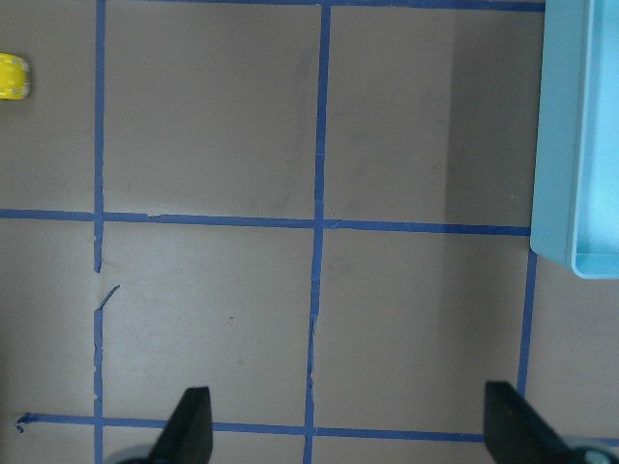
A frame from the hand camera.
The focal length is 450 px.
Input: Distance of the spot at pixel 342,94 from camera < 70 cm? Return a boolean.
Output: true
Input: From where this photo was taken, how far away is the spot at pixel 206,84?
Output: 48.9 cm
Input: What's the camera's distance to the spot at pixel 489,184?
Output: 49.4 cm
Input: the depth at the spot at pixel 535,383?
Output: 51.3 cm
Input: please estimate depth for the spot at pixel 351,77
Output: 48.5 cm
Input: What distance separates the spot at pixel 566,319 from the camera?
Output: 50.6 cm
